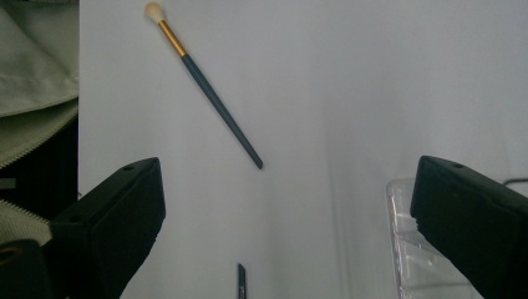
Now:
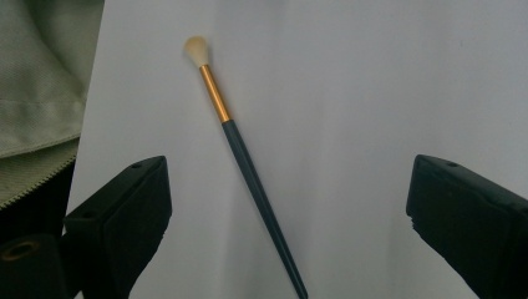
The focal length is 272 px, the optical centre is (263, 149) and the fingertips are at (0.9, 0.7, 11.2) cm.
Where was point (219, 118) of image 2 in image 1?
[179, 55]
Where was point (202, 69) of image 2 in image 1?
[160, 23]
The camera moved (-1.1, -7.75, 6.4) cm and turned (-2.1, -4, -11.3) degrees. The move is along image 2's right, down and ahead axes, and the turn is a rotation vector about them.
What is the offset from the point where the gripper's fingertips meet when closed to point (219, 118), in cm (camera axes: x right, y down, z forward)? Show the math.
In image 1: (179, 55)
Lens distortion: small
Corrected for the turn = (179, 55) rotated by (2.1, 4, 11.3) degrees = (219, 33)
Disparity in y = 33 - 118 = -85 px
Pixels from centre = 33 - 149 = -116 px
Depth = (focal length * move down - pixels from centre * move ahead) / disparity = (272 * (-7.75) - (-116) * 6.4) / (-85) = (-2108 - (-742.4)) / (-85) = -1365.6 / (-85) = 16.1 cm
Right of the camera = (x - centre x) * depth / focal length = (219 - 263) * 16.1 / 272 = -2.6 cm
Down from the camera = (y - centre y) * depth / focal length = (118 - 149) * 16.1 / 272 = -1.8 cm
From the fingertips = (right, down, depth) - fingertips = (-2.6, -1.8, 16.1) - (0.9, 0.7, 11.2) = (-3.5, -2.5, 4.9) cm
Between the fingers? no
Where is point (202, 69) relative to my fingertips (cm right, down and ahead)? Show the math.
In image 1: (160, 23)
Lens distortion: small
Corrected for the turn = (160, 23) rotated by (2.1, 4, 11.3) degrees = (207, -3)
Disparity in y = -3 - 69 = -72 px
Pixels from centre = -3 - 149 = -152 px
Depth = (focal length * move down - pixels from centre * move ahead) / disparity = (272 * (-7.75) - (-152) * 6.4) / (-72) = (-2108 - (-972.8)) / (-72) = -1135.2 / (-72) = 15.8 cm
Right of the camera = (x - centre x) * depth / focal length = (202 - 263) * 15.8 / 272 = -3.5 cm
Down from the camera = (y - centre y) * depth / focal length = (69 - 149) * 15.8 / 272 = -4.6 cm
From the fingertips = (right, down, depth) - fingertips = (-3.5, -4.6, 15.8) - (0.9, 0.7, 11.2) = (-4.4, -5.3, 4.6) cm
Between the fingers? no
